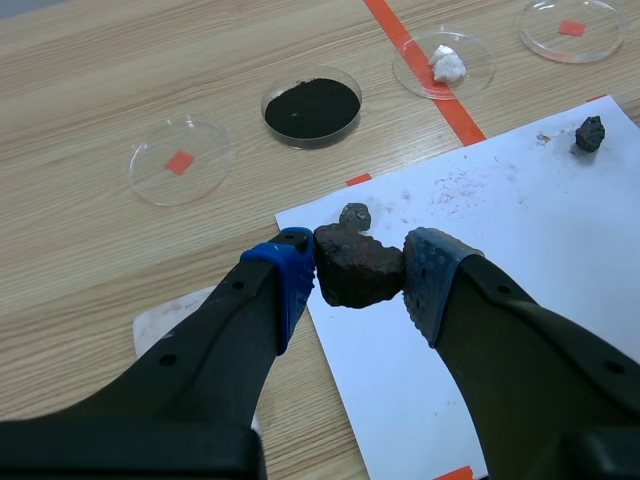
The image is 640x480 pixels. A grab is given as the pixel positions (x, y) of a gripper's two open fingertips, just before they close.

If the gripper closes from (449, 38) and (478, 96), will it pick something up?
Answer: No

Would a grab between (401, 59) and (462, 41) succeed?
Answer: No

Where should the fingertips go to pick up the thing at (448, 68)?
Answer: [[419, 70], [473, 65]]

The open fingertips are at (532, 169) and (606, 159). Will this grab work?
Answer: No

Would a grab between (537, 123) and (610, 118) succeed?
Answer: No

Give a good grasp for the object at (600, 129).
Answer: [[558, 142], [609, 138]]

